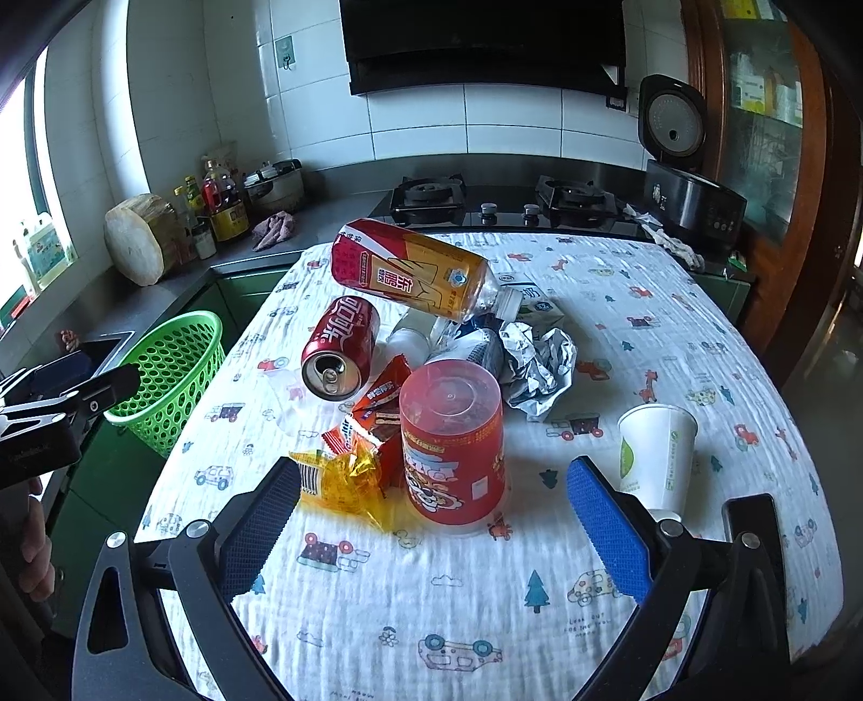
Let's figure out how wide the red plastic cup at [451, 410] is.
(a) 1.5 inches (b) 2.2 inches
Answer: (b) 2.2 inches
Which is the far one, the white paper cup at [657, 434] or the red plastic cup at [451, 410]?
(a) the red plastic cup (b) the white paper cup
Answer: (b) the white paper cup
